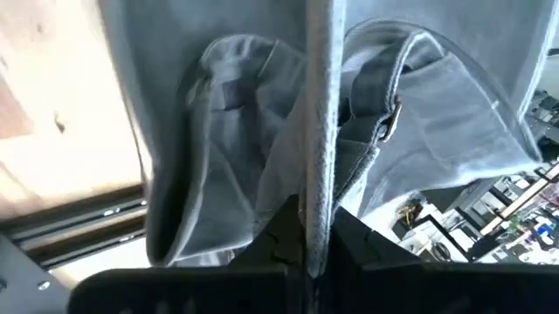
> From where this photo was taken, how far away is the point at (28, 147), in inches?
Roughly 9.0 in from the viewpoint.
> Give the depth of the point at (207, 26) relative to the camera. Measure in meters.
The depth is 0.178 m.
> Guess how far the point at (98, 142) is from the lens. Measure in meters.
The camera is 0.255 m from the point at (98, 142).
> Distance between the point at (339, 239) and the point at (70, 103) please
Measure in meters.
I'd say 0.243 m.
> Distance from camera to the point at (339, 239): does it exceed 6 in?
No.
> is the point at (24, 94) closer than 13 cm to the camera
No.
